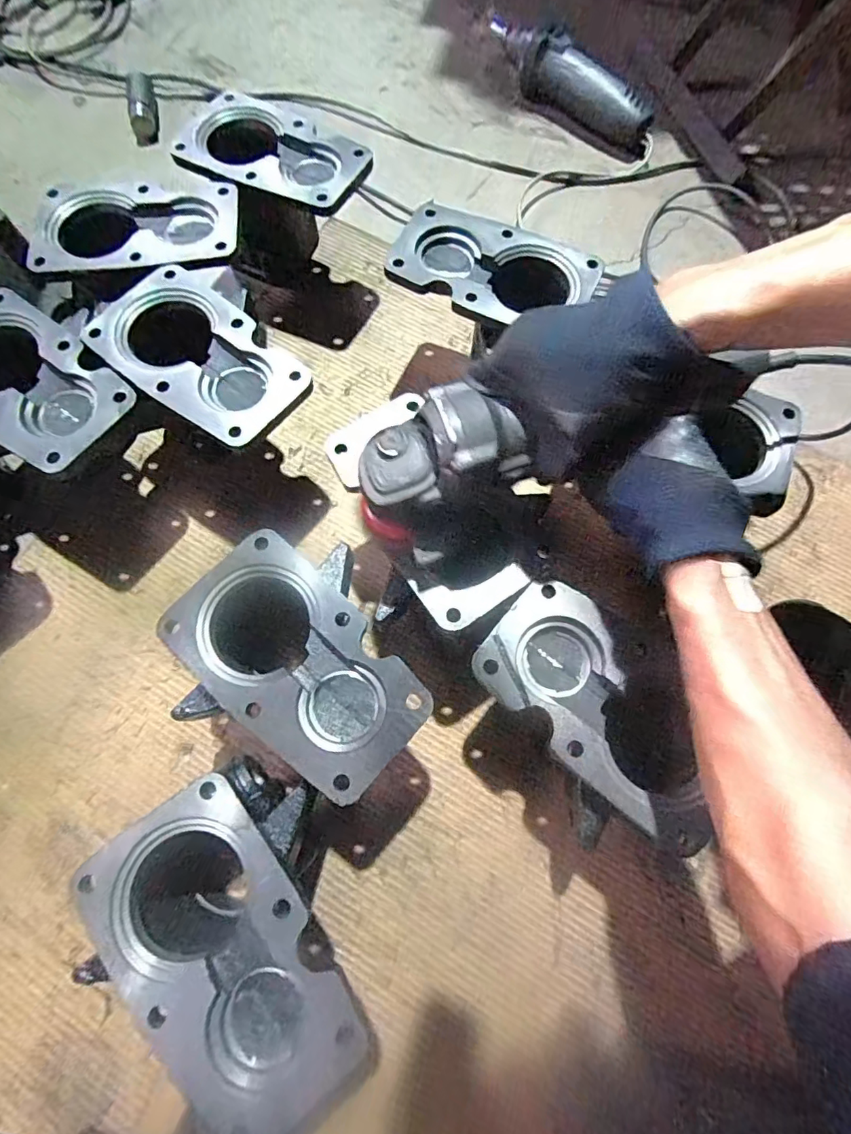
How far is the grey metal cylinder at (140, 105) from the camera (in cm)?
69.2
